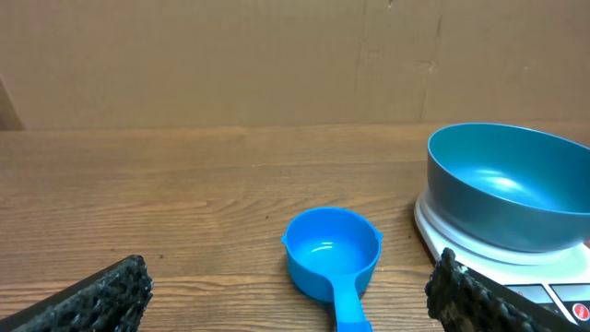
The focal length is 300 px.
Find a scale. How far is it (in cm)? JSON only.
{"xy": [546, 276], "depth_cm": 26.6}
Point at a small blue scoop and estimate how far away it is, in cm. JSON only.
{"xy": [330, 239], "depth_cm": 31.4}
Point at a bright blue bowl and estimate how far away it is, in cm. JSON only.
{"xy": [509, 171], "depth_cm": 35.6}
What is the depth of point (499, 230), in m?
0.253
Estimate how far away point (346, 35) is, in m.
0.542
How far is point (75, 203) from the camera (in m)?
0.394
